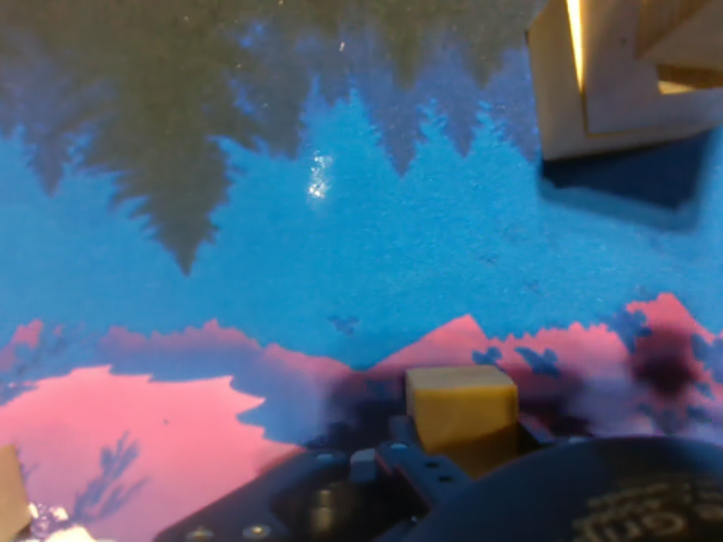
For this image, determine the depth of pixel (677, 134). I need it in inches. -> Roughly 9 inches from the viewpoint.
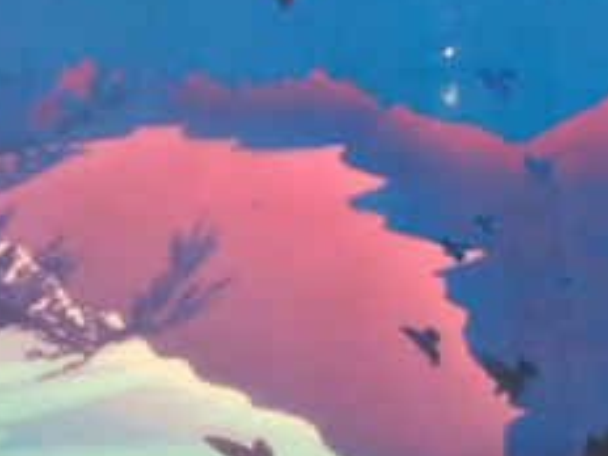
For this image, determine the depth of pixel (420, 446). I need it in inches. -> Roughly 13 inches from the viewpoint.
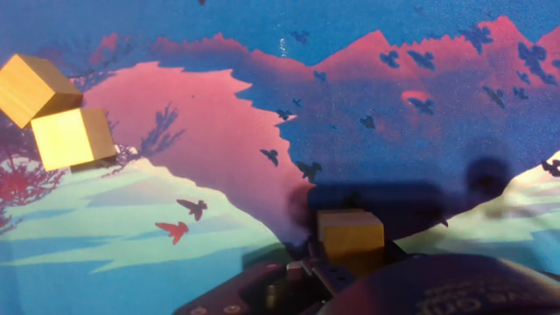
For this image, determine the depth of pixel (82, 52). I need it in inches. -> Roughly 10 inches from the viewpoint.
